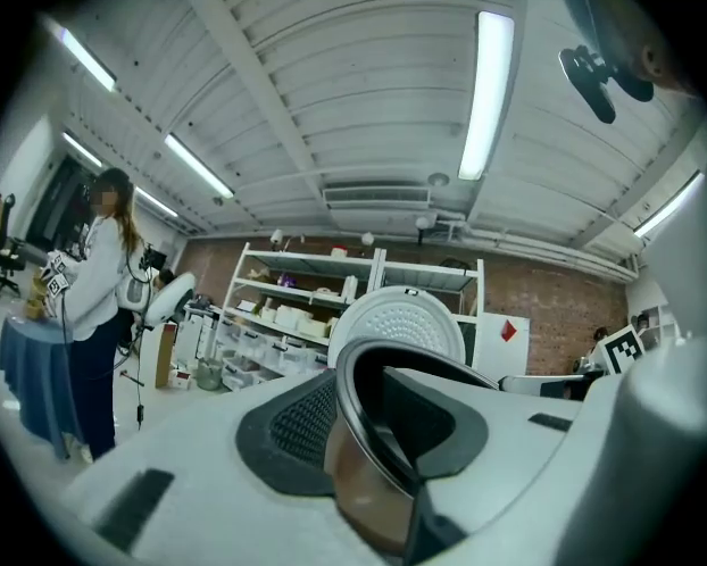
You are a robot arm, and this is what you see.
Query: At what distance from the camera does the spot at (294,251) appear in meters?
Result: Depth: 2.75 m.
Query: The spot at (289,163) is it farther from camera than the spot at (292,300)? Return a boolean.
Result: False
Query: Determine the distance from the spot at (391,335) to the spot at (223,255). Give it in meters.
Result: That's roughly 4.37 m.
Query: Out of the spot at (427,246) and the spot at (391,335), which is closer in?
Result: Looks like the spot at (391,335).
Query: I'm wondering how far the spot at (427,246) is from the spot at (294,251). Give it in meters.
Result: Roughly 2.06 m in a straight line.
